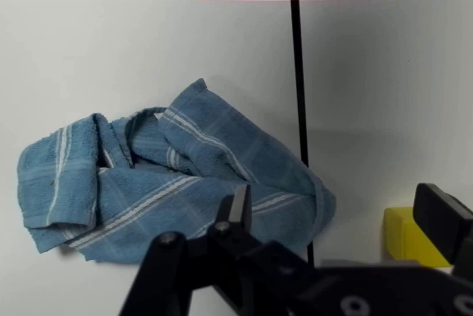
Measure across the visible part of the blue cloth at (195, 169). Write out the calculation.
Physical span: about 30.3 cm
Endpoints: (18, 180), (303, 163)
Span in pixels = sqrt((303 - 18)^2 + (180 - 163)^2) = 286 px
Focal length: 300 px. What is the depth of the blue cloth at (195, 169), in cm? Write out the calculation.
Depth = focal length * physical span / span in pixels = 300 * 30.3 / 286 = 31.8 cm
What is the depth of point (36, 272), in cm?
37.2
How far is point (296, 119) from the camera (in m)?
0.343
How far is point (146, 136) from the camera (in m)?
0.324
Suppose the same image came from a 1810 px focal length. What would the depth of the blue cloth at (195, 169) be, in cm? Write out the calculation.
Depth = focal length * physical span / span in pixels = 1810 * 30.3 / 286 = 191.8 cm
